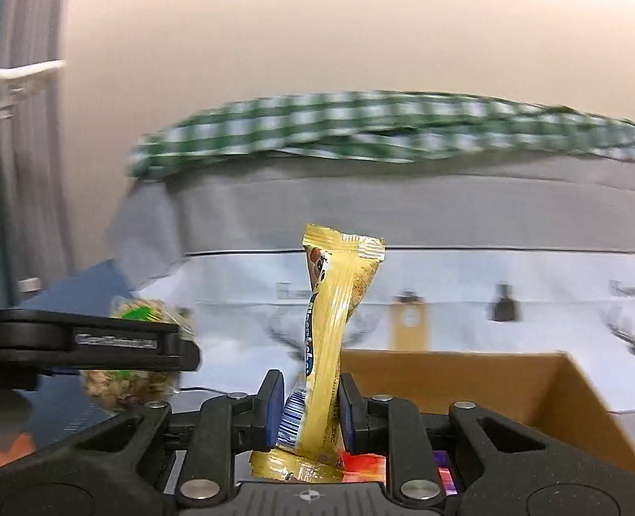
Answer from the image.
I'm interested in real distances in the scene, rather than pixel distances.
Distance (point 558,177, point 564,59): 35.4 centimeters
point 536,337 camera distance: 54.3 centimeters
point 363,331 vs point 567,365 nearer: point 567,365
